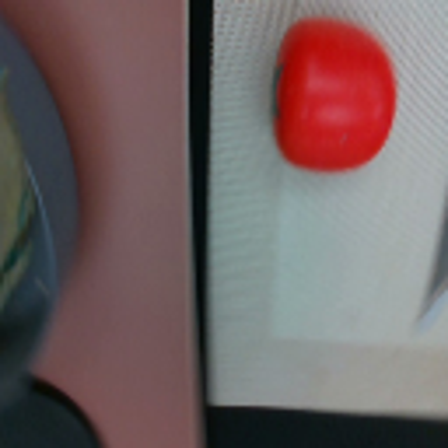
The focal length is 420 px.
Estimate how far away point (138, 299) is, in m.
0.234
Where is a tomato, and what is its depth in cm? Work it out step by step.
Position in the image: (334, 92)
Endpoints: (278, 94), (393, 94)
Size in pixels = 393 - 278 = 115 px
True size ~ 5.2 cm
Distance = focal length * true size / size in pixels = 420 * 5.2 / 115 = 19.0 cm
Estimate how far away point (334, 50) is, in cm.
18.9
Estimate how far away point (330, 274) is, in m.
0.256
